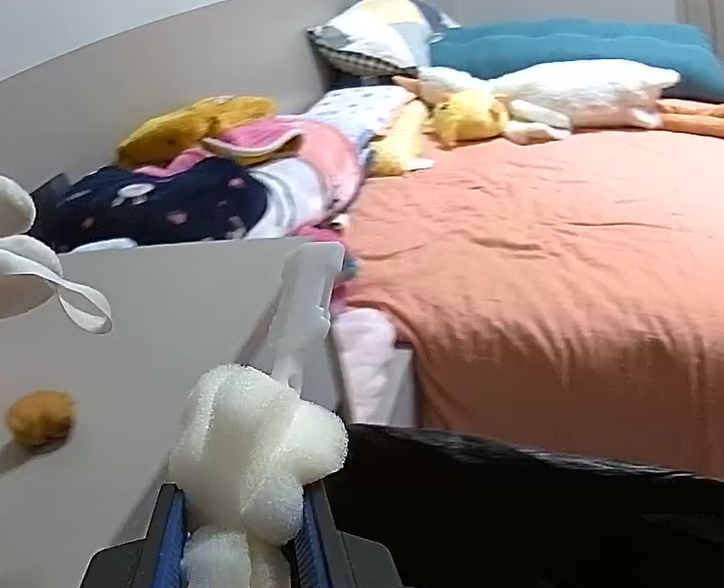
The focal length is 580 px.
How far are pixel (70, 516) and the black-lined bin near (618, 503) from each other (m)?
0.337 metres or so.
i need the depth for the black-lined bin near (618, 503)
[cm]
Its depth is about 33.8 centimetres.
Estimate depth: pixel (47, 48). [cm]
The depth is 75.9 centimetres.
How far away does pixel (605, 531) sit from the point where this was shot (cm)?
It's 35.2 centimetres away.
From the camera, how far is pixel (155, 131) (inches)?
Roughly 34.6 inches from the viewpoint.
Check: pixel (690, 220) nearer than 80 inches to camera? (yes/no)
yes
